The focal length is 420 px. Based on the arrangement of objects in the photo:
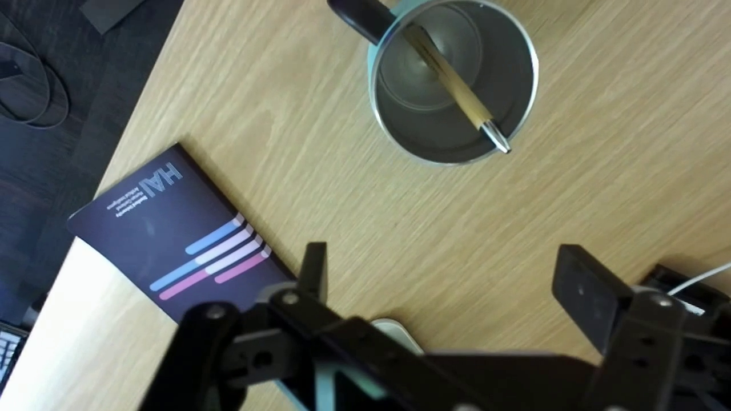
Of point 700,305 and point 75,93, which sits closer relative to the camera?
point 700,305

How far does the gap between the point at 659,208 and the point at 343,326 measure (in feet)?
1.35

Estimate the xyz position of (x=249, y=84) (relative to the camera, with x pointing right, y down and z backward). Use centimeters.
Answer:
(-9.3, -9.8, -33.6)

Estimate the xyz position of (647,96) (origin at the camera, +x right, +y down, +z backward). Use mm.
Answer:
(230, -90, -343)

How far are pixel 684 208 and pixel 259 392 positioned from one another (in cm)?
50.2

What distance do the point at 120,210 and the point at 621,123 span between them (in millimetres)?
444

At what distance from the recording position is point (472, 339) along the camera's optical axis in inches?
18.66

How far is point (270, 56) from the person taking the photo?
325 millimetres

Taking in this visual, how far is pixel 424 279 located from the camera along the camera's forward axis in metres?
0.43

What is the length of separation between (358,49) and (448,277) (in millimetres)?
241

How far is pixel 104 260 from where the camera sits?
418mm

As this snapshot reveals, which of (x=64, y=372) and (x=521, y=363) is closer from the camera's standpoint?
(x=521, y=363)

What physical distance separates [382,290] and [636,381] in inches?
14.40

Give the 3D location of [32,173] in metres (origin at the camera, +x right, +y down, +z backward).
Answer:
(-1.014, -0.103, -1.273)

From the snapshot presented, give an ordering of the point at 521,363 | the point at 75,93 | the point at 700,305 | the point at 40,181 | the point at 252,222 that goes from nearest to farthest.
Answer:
the point at 521,363 < the point at 252,222 < the point at 700,305 < the point at 75,93 < the point at 40,181

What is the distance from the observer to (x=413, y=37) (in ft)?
0.87

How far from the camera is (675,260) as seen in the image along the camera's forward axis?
42.5 centimetres

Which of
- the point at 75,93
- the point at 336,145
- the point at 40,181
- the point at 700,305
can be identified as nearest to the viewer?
the point at 336,145

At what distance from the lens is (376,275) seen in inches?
16.89

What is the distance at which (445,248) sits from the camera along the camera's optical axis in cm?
41.3

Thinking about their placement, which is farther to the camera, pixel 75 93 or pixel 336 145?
pixel 75 93

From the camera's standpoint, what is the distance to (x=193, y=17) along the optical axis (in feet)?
1.03

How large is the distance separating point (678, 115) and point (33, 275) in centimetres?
184.0
